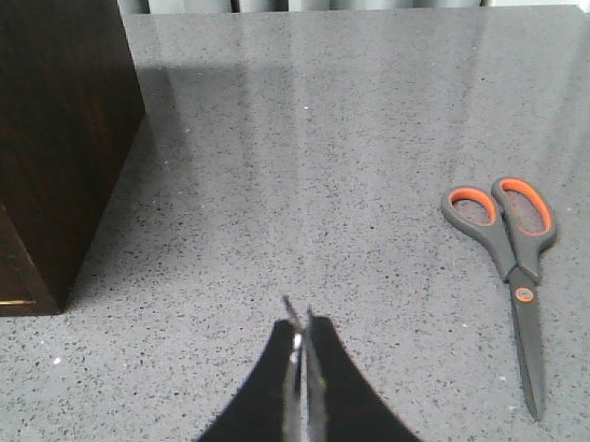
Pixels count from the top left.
Operator: Between point x=423, y=239 and point x=337, y=137, how far is it, in cm? A rough figure will do. Answer in JSON.
Robot: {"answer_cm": 15}
Operator: What depth does the camera see point x=362, y=125 at, in cm? A rough figure will do. Answer in JSON.
Robot: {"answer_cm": 50}
Operator: point x=100, y=61 further than 30 cm from cam
Answer in JSON.
Robot: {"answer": true}
Operator: As seen in the photo, which lies farther from the camera: point x=337, y=137 or point x=423, y=239? Answer in JSON.
Robot: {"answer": "point x=337, y=137"}
Operator: Camera-to-point x=174, y=354 range, in cm? A rough figure will do. Answer in JSON.
Robot: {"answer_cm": 32}
